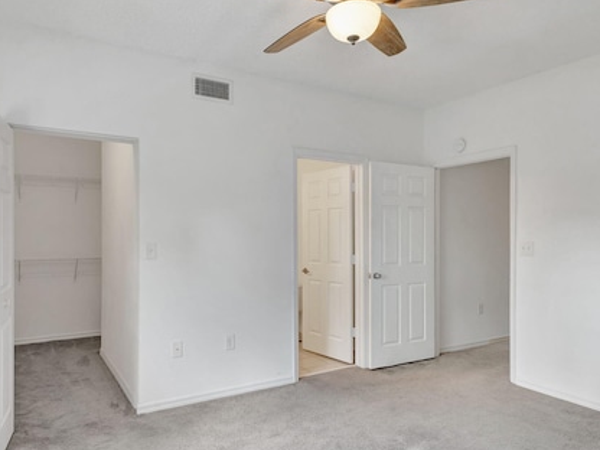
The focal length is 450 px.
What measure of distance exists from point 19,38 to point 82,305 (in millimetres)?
3693

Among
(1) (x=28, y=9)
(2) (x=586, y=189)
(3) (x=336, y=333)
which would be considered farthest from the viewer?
(3) (x=336, y=333)

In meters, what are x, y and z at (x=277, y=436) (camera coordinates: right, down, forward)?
(-0.15, 1.34, 2.87)

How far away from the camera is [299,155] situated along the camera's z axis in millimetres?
3954

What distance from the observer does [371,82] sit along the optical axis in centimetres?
395

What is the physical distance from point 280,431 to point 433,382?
5.27ft

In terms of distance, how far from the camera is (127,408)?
3258 millimetres

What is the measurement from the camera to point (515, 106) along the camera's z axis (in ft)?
13.0

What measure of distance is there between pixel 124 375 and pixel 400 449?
2.24 m

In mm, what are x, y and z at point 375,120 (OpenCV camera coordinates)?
(730, -1019, 4440)

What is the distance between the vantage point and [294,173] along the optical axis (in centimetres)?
391

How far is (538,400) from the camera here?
358 centimetres

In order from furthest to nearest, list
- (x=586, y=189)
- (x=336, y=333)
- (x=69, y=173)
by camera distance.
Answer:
(x=69, y=173) > (x=336, y=333) > (x=586, y=189)

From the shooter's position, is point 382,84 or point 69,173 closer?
point 382,84

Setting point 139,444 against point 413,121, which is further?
point 413,121

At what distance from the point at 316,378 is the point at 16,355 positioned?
3219mm

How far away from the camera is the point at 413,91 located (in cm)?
422

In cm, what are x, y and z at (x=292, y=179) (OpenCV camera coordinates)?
(-7, -39, 389)

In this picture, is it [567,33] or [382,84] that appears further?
[382,84]

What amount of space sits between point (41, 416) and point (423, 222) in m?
3.70

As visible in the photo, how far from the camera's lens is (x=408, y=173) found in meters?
4.54

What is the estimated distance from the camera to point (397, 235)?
4.47m

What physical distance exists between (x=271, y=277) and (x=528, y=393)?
2.26 m
